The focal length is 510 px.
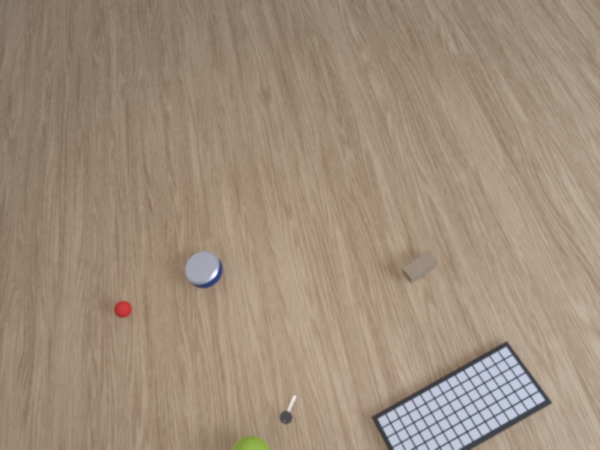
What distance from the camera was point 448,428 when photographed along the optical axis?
3.101ft

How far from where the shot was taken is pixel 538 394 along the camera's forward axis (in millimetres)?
937

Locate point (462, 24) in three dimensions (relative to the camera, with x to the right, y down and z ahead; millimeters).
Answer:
(449, -553, 1421)

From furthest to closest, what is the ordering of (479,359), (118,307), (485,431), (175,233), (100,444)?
(175,233) > (118,307) > (100,444) > (479,359) > (485,431)

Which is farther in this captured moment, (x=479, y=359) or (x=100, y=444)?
(x=100, y=444)

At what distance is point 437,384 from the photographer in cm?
98.5

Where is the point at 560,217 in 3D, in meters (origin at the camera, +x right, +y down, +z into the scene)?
(0.557, -0.015, 1.102)

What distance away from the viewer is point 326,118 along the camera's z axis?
1.37m

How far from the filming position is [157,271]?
4.126 feet

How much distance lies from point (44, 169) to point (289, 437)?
105.4cm

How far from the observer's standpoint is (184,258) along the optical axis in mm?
1259

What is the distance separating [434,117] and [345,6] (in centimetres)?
51.3

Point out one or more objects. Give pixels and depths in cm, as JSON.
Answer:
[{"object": "can", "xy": [203, 269], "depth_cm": 119.1}, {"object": "ball", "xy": [123, 309], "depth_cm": 118.6}, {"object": "keyboard", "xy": [464, 405], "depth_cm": 95.5}, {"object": "box", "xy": [420, 266], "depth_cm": 108.4}]

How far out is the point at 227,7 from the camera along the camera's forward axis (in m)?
1.68

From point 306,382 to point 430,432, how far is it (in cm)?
25.9

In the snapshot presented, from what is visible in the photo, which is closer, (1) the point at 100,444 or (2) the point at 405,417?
(2) the point at 405,417

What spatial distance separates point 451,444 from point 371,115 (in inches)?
31.51

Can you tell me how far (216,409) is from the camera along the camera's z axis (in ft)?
3.50
